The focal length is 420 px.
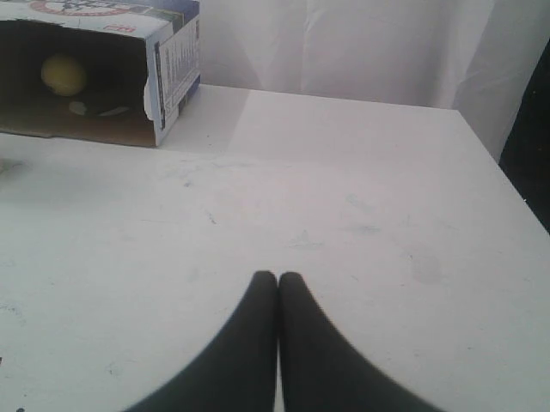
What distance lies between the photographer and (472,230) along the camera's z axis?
17.32 inches

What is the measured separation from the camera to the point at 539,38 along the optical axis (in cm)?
64.9

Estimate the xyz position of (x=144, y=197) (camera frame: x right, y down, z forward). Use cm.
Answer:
(-13.5, 1.2, 44.8)

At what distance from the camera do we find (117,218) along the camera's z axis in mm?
416

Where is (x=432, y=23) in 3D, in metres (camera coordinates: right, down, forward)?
(0.249, -0.254, 0.668)

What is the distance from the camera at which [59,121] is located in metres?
0.57

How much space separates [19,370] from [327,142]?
43.4 centimetres

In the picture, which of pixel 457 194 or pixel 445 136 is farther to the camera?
pixel 445 136

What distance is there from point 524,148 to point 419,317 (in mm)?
537

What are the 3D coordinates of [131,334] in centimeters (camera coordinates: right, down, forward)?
(-10.2, 10.7, 30.7)

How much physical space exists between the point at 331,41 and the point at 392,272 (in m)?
0.45

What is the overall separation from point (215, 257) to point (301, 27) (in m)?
0.45

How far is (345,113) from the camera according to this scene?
0.68m

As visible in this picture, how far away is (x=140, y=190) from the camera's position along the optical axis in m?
0.46

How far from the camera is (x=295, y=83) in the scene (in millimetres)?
744

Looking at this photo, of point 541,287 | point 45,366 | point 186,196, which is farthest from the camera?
point 186,196

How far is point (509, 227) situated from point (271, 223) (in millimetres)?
252

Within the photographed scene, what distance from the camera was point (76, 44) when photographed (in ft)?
2.11

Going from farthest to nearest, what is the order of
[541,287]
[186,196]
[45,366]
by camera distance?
[186,196] > [541,287] > [45,366]

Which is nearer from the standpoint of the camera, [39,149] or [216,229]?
[216,229]

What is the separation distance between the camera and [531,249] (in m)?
0.42

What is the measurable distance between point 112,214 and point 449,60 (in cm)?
57.4

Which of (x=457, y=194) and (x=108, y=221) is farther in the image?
(x=457, y=194)
